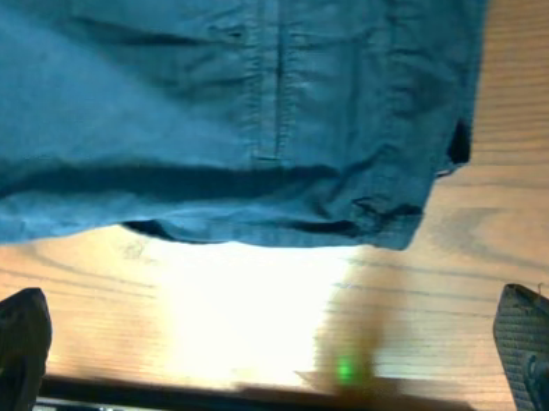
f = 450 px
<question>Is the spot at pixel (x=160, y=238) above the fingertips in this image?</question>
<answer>yes</answer>
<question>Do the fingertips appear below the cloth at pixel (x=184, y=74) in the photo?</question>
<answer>yes</answer>
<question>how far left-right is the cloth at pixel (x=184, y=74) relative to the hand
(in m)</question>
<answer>0.05 m left</answer>
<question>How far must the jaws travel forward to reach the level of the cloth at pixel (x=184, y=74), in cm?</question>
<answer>about 18 cm</answer>
